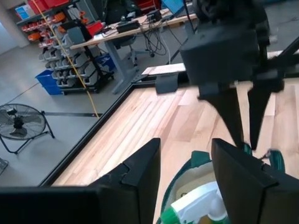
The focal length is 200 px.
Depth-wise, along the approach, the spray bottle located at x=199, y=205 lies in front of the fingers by 7.4 cm.
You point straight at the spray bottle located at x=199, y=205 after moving 2.2 cm to the right and 11.2 cm down.
